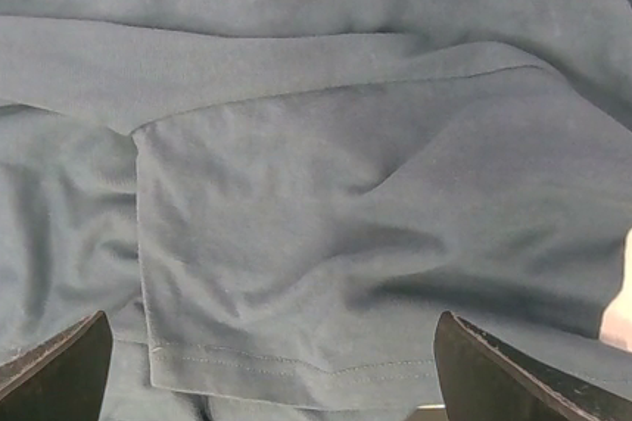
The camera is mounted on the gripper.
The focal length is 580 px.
> What's the remaining forward stroke to the fabric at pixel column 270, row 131? Use cm. Number only.
10.2
